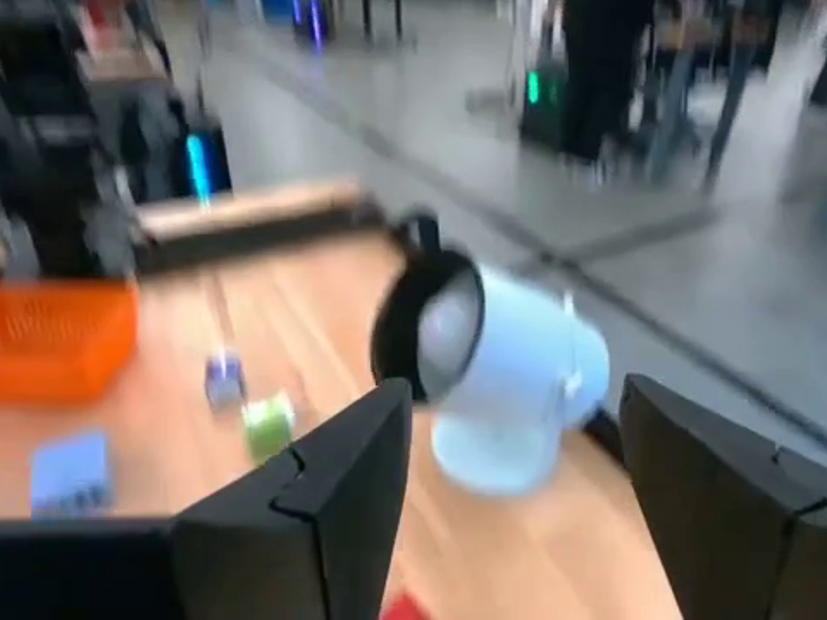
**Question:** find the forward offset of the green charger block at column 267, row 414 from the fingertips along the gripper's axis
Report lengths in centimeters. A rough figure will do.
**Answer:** That'd be 28 centimeters.

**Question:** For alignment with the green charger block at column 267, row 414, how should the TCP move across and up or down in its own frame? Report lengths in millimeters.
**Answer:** It's 169 millimeters left and 177 millimeters down.

